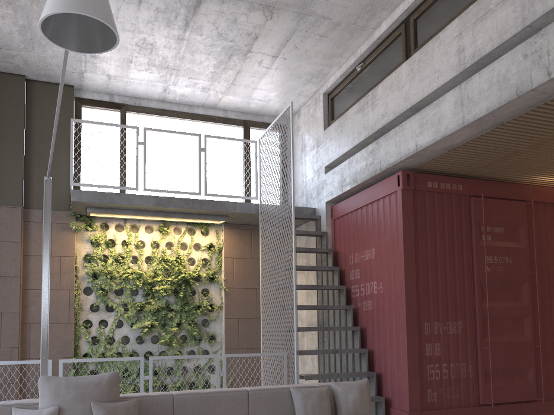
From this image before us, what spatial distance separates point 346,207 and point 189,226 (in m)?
2.67

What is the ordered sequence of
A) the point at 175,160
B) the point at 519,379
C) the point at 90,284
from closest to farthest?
the point at 519,379, the point at 90,284, the point at 175,160

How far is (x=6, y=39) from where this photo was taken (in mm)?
7200

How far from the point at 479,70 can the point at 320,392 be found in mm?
3515

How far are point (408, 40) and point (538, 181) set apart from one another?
2655 millimetres

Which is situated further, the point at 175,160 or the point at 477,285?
the point at 175,160

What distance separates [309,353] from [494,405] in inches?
95.0

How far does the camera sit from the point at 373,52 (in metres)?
7.30

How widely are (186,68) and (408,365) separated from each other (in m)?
5.23

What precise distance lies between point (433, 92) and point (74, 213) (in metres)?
5.27

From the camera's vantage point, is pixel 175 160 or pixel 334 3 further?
pixel 175 160

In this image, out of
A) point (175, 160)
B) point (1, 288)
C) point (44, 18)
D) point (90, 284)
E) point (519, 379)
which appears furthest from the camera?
point (175, 160)

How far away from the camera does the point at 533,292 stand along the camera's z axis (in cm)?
679

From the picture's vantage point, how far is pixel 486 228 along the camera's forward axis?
6717mm

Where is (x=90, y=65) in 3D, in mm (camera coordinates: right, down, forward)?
(-2679, -2001, 7866)

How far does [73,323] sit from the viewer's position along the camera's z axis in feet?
24.8

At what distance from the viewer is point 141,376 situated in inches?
227

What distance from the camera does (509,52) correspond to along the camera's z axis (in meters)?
4.81

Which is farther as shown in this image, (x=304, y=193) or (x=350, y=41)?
(x=304, y=193)

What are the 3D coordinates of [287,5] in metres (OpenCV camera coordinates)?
(0.12, -2.36, 6.60)

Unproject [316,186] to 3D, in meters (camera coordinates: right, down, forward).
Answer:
(0.63, -0.33, 8.49)

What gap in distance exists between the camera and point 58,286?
762 cm

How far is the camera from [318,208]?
27.3 feet
